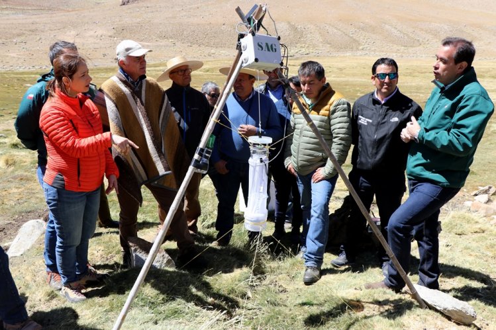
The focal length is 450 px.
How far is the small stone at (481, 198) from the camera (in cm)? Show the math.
Opposite edges: (474, 199), (489, 198)
Physical size ≈ 26.2 cm
Size in the image = √((489 - 474)² + (199 - 198)²) = 15 px
Distance = focal length × physical size / size in the image = 450 × 26.2 / 15 = 786.0 cm
